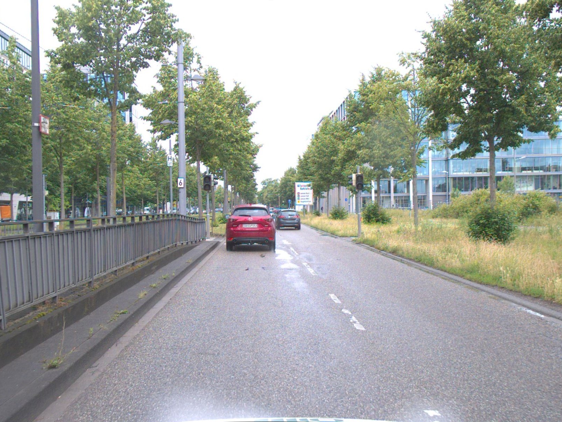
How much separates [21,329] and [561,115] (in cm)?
1933

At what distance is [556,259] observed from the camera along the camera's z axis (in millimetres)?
13417

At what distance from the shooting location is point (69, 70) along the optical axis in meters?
11.8

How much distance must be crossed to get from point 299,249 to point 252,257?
3.32m

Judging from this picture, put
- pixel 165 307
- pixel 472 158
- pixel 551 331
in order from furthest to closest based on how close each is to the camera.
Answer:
pixel 472 158 > pixel 165 307 > pixel 551 331

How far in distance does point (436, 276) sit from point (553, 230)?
539 inches

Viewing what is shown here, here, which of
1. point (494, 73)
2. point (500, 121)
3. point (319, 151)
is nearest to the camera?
point (494, 73)

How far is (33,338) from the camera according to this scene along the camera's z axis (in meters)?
5.41

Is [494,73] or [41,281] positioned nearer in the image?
[41,281]

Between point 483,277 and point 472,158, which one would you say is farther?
point 472,158

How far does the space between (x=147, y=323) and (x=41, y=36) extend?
3.63 metres

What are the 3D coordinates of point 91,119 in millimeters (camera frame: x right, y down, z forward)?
(-14116, -6503, 41917)

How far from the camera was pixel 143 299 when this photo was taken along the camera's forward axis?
344 inches

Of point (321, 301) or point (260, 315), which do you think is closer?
point (260, 315)

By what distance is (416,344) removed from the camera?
6595 mm

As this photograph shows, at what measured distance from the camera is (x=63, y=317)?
631cm

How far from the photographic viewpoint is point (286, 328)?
7326 millimetres

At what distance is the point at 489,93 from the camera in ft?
68.9

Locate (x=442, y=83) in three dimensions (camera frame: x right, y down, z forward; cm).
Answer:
(651, -489, 2303)

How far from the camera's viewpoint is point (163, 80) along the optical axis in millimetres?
29601

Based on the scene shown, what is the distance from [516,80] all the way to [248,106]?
15742mm

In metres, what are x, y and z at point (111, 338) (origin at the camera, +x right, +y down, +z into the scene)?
(-1.84, 1.32, 6.14)

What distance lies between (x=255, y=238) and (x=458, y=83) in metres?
8.85
